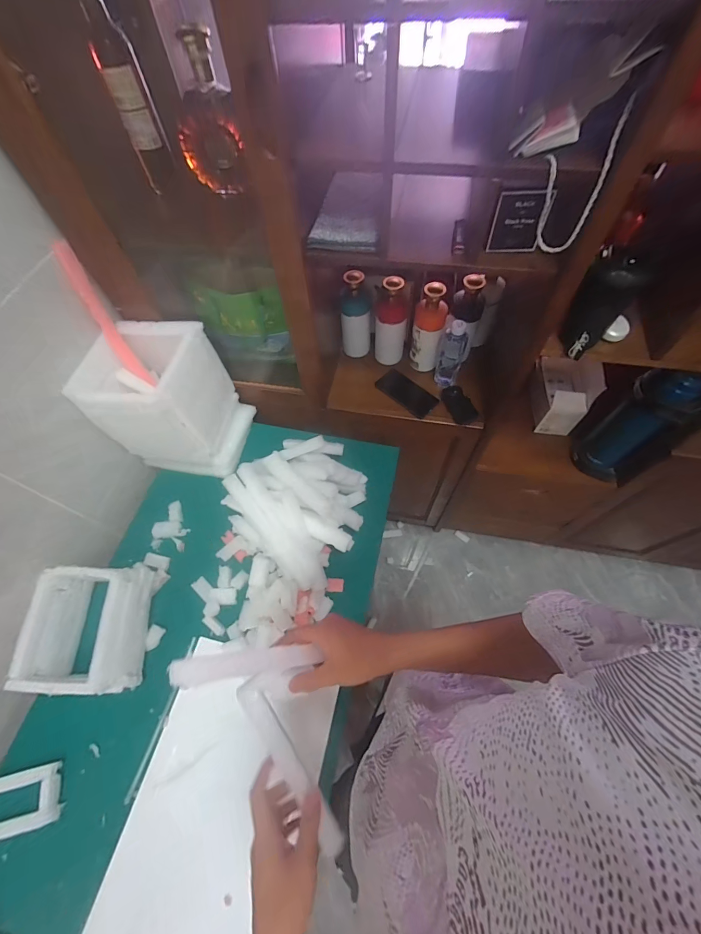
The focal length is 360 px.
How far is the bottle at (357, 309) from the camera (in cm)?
93.2
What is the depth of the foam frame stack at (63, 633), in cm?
70.1
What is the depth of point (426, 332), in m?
0.86
